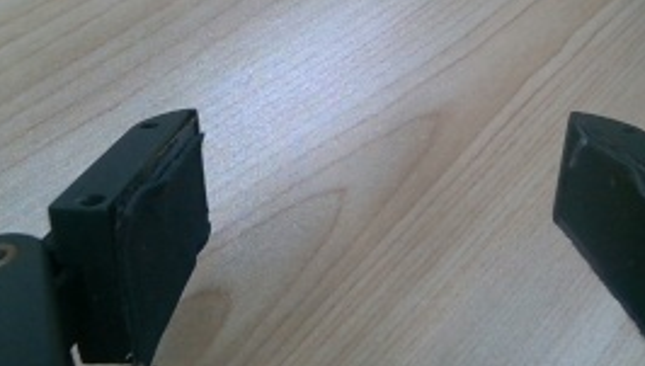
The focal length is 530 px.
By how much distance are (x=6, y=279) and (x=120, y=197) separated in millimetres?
17

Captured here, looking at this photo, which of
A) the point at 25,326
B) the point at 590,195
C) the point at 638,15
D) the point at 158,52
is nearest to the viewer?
the point at 25,326

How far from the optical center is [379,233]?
14.1cm

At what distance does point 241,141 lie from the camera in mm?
142

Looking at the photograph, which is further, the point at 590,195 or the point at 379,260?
the point at 379,260

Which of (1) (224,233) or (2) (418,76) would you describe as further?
(2) (418,76)

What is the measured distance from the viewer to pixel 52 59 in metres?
0.14

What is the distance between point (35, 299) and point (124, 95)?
0.08m

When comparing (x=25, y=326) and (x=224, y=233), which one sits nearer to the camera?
(x=25, y=326)

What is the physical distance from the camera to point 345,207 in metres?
0.14

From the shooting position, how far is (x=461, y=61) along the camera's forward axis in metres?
0.17

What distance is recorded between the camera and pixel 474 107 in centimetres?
16.1

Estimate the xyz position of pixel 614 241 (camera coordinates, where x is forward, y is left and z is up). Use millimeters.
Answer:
(86, -49, -10)

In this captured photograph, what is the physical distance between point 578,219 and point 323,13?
0.330ft

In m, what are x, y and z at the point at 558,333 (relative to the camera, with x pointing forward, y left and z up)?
(0.142, -0.064, -0.041)

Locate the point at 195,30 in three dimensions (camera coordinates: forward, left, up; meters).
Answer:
(0.151, 0.036, 0.044)

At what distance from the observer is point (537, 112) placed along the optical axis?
0.17 metres

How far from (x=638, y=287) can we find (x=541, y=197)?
7.7 cm

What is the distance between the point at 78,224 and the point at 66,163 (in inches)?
2.54

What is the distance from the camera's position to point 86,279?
0.254 ft

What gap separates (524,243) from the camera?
0.15 meters

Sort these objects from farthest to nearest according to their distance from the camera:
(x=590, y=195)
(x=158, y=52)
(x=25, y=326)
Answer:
(x=158, y=52) → (x=590, y=195) → (x=25, y=326)

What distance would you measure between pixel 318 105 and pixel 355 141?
15mm
